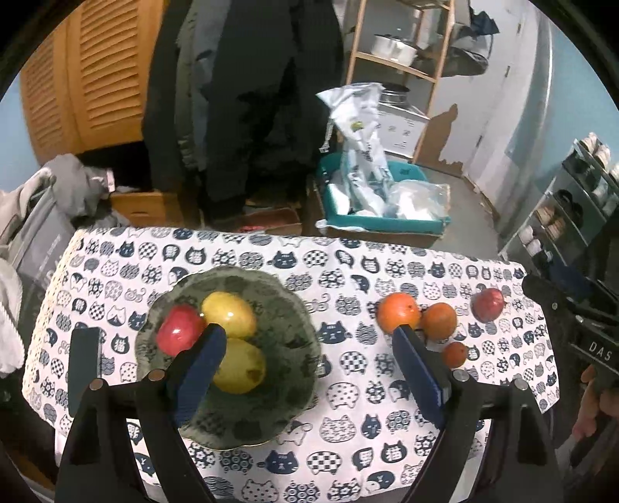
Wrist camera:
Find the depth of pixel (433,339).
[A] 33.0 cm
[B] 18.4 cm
A
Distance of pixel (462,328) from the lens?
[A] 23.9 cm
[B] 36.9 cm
B
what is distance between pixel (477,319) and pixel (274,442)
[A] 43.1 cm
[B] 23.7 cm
A
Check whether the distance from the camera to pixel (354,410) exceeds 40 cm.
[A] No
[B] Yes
A
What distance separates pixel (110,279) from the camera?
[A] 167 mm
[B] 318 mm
B
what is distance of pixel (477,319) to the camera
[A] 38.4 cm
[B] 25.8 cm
A
